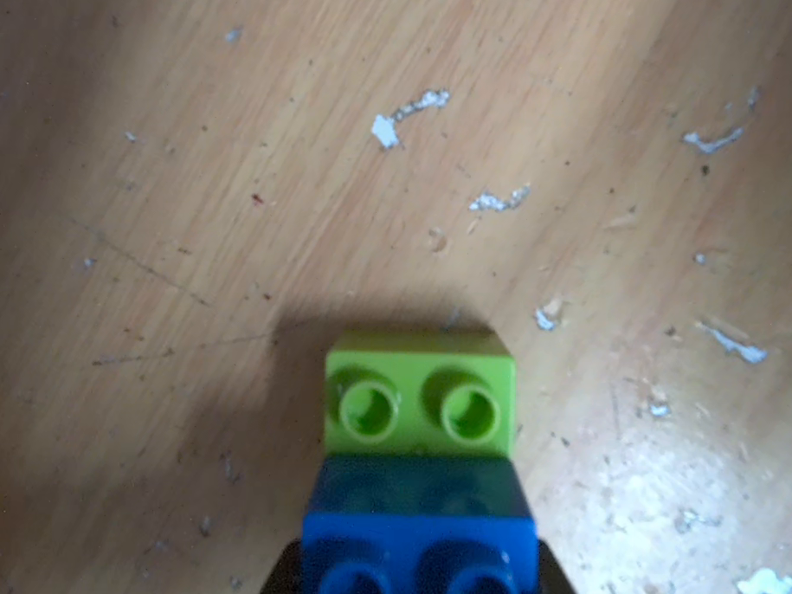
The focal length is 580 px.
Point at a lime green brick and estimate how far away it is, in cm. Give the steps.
Pixel: (421, 390)
Opposite edges: (326, 390), (515, 394)
Size in pixels = sqrt((515 - 326)^2 + (394 - 390)^2) = 189 px
True size: about 3.0 cm
Distance from the camera = focal length * true size / size in pixels = 580 * 3.0 / 189 = 9.2 cm
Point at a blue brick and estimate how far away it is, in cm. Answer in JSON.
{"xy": [421, 545], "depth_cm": 7.4}
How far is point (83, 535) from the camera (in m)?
0.113
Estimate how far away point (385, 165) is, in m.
0.110
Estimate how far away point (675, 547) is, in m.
0.114
